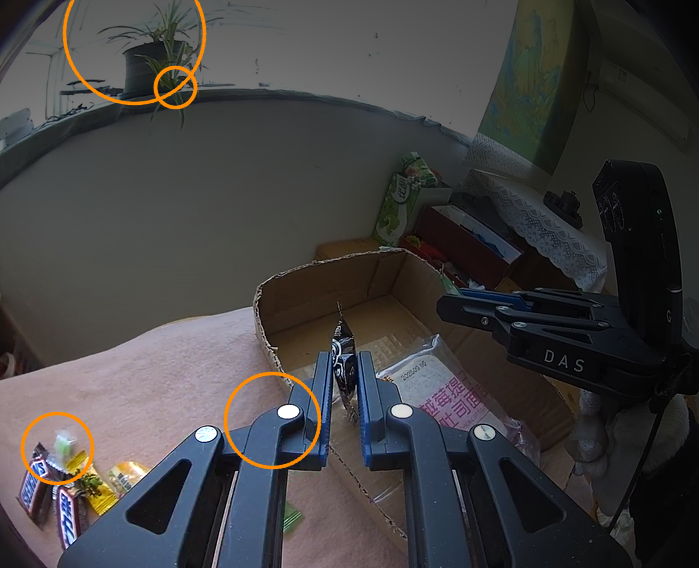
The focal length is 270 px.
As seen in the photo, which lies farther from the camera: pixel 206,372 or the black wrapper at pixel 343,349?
Pixel 206,372.
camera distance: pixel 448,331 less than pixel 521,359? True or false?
False.
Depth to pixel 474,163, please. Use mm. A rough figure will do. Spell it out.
Nine hundred two millimetres.
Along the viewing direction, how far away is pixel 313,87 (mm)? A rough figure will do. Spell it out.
One thousand eighty-six millimetres.
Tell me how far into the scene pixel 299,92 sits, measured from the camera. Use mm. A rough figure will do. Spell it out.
Four hundred fifty-nine millimetres.
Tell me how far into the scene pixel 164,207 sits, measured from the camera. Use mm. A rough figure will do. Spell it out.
Four hundred fifty-two millimetres.
